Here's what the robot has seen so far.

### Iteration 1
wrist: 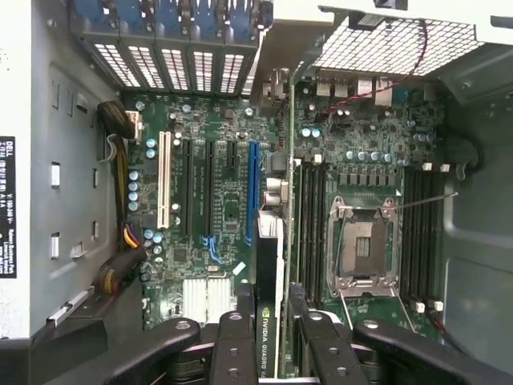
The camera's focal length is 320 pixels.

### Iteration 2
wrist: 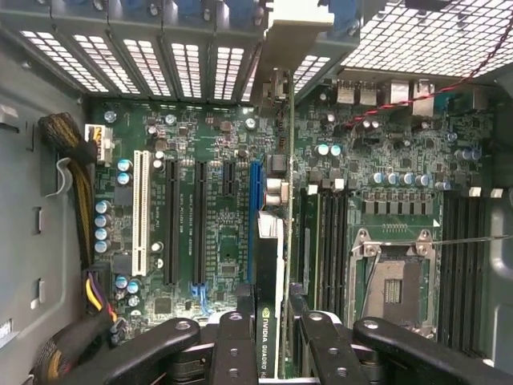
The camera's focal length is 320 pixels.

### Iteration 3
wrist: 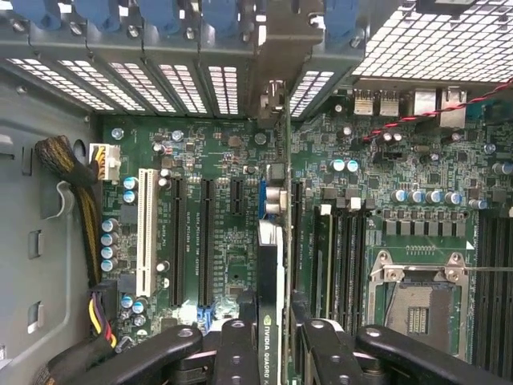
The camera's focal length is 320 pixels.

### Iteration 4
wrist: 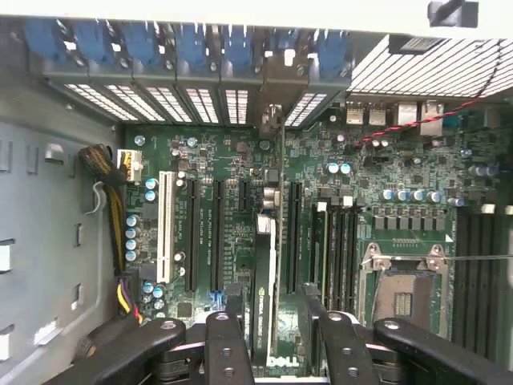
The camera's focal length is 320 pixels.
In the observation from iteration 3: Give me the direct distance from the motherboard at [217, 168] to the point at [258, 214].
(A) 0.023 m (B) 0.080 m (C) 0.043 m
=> (C) 0.043 m
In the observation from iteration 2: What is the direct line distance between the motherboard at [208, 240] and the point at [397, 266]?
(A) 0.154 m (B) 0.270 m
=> (A) 0.154 m
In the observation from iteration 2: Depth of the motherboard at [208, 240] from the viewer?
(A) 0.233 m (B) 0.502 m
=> (A) 0.233 m
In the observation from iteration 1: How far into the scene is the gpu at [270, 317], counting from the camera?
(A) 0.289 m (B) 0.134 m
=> (B) 0.134 m
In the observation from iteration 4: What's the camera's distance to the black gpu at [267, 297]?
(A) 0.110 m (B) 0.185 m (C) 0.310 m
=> (B) 0.185 m
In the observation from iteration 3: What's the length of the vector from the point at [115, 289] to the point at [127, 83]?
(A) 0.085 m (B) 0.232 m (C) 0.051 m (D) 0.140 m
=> (D) 0.140 m
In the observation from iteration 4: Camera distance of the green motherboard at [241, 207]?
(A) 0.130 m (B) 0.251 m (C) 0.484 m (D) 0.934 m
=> (B) 0.251 m
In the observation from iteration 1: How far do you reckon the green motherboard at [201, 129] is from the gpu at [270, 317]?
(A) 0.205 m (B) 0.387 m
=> (A) 0.205 m
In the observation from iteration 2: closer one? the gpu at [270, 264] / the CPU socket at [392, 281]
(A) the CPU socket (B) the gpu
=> (B) the gpu
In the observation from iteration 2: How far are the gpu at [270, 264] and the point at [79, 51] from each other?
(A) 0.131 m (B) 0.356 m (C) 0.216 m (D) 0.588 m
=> (A) 0.131 m
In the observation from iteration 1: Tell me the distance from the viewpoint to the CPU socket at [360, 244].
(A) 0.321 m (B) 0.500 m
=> (A) 0.321 m
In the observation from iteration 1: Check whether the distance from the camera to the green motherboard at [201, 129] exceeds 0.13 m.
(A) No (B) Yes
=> (B) Yes
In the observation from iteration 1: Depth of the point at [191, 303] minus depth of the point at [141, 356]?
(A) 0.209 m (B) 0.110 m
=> (A) 0.209 m
